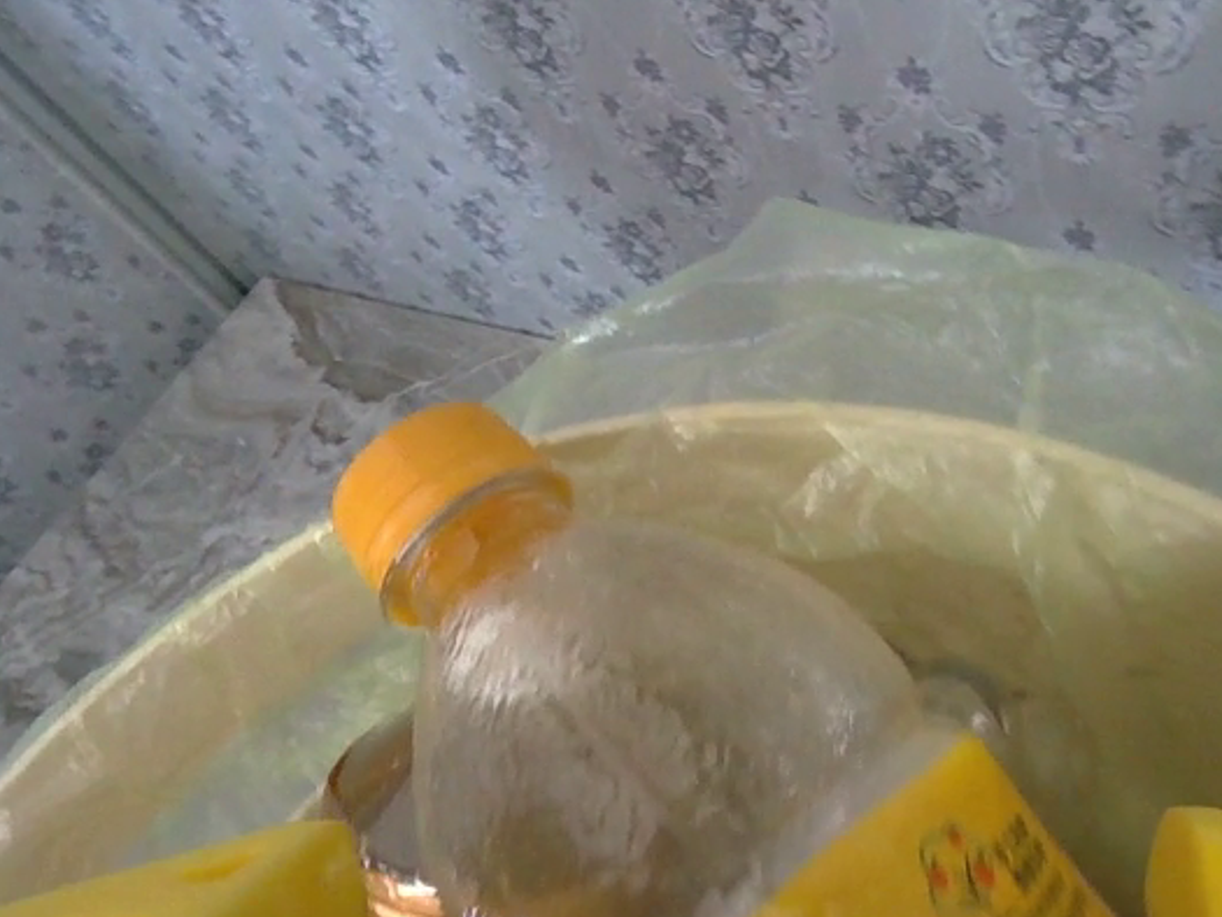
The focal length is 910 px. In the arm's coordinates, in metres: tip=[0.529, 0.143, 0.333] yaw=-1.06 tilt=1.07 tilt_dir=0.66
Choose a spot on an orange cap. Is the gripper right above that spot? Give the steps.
Orange cap: at (441, 455)
Where the gripper would land: (755, 859)
Gap right in the image ~ -0.039 m
Gap up in the image ~ 0.053 m
Image right, in the arm's axes = (cos(yaw), sin(yaw)) = (cos(-1.06), sin(-1.06)) = (0.489, -0.872)
Image up, in the arm's axes = (-sin(yaw), cos(yaw)) = (0.872, 0.489)
Move = gap right * image right + gap up * image up = -0.039 * (0.489, -0.872) + 0.053 * (0.872, 0.489) = (0.027, 0.060) m
New position = tip + move = (0.529, 0.143) + (0.027, 0.060) = (0.556, 0.203) m
Length of the move = sqrt(0.027**2 + 0.060**2) = 0.066 m
Lined up (within 0.02 m)? 0.066 >= 0.02, so no
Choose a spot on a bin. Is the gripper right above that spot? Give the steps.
Bin: at (1046, 559)
Where the gripper would land: (755, 859)
Gap right in the image ~ 0.038 m
Gap up in the image ~ 0.047 m
Image right, in the arm's axes = (cos(yaw), sin(yaw)) = (cos(-1.06), sin(-1.06)) = (0.489, -0.872)
Image up, in the arm's axes = (-sin(yaw), cos(yaw)) = (0.872, 0.489)
Move = gap right * image right + gap up * image up = 0.038 * (0.489, -0.872) + 0.047 * (0.872, 0.489) = (0.060, -0.010) m
New position = tip + move = (0.529, 0.143) + (0.060, -0.010) = (0.589, 0.133) m
Length of the move = sqrt(0.060**2 + (-0.010)**2) = 0.061 m
Lined up (within 0.02 m)? 0.061 >= 0.02, so no
